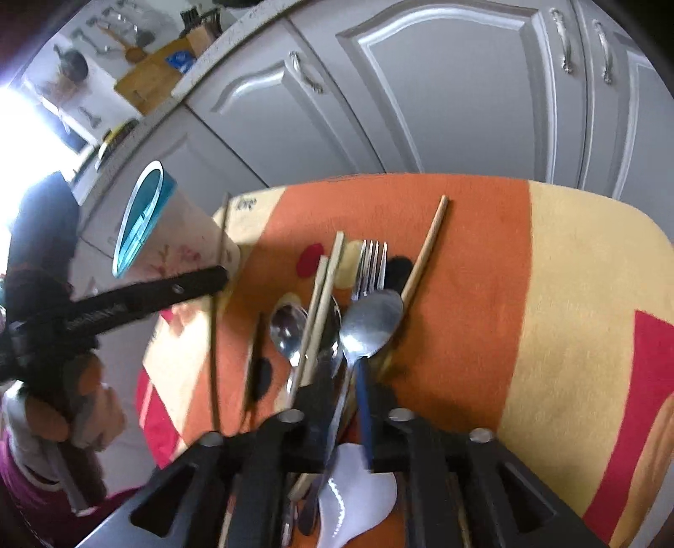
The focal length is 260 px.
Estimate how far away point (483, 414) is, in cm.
11.2
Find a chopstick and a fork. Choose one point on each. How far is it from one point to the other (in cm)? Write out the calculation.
Chopstick: pixel (300, 487), depth ≈ 13.3 cm
Fork: pixel (370, 276), depth ≈ 17.8 cm
Difference in the image plane ≈ 14.3 cm
Depth difference = 17.8 - 13.3 = 4.5 cm
Distance = √(difference in the image plane² + depth difference²) = √(14.3² + 4.5²) = 15.0 cm
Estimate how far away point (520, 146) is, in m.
0.32
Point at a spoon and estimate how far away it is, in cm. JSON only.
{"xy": [370, 322], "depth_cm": 15.2}
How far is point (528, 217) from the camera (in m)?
0.14
